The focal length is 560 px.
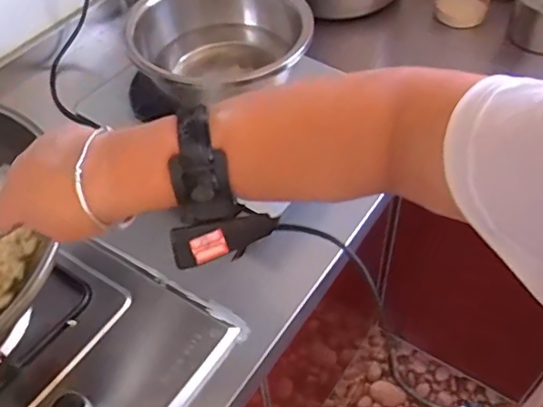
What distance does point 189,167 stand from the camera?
36.1 centimetres

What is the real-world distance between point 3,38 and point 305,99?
92.1 cm

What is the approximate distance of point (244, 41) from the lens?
0.837m

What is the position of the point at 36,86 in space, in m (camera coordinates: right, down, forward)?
(-0.387, -0.193, 0.977)

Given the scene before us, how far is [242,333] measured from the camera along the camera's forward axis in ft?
2.088

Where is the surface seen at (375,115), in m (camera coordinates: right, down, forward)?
(0.065, -0.055, 0.351)

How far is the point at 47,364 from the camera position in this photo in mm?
617

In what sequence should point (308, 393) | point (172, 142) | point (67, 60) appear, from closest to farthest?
point (172, 142), point (67, 60), point (308, 393)

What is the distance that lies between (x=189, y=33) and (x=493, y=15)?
0.643 m

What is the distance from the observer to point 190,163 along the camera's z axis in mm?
360

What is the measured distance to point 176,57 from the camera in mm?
788

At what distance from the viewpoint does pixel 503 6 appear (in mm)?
1090

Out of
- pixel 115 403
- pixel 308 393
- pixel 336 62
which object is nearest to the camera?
pixel 115 403

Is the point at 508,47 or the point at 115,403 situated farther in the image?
the point at 508,47

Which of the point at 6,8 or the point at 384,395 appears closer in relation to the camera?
the point at 6,8

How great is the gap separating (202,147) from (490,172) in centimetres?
17.4

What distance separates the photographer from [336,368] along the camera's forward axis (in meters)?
1.468

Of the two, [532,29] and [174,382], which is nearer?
[174,382]

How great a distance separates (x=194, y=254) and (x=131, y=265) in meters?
0.329

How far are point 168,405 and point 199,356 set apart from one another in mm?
60

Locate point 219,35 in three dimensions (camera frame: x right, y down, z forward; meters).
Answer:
(-0.073, -0.239, 0.818)

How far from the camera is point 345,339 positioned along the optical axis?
1526 millimetres

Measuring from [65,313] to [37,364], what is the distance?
7.3cm
